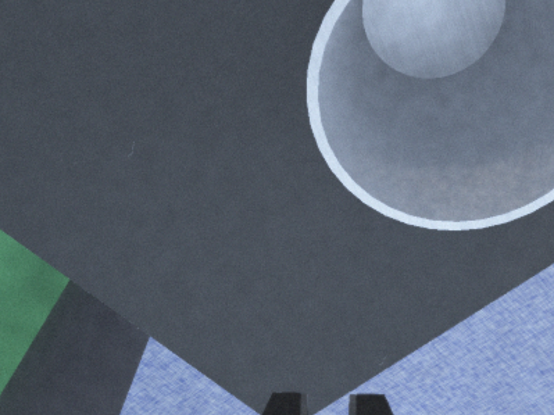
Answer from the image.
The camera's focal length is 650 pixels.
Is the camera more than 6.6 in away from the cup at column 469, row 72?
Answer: Yep
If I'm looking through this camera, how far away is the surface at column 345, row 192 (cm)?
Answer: 29.3 cm
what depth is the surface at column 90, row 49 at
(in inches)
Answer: 10.7 in
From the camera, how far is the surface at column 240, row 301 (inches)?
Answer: 13.0 in
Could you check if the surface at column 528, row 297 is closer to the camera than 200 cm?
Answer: Yep
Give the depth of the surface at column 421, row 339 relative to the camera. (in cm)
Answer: 33.3 cm
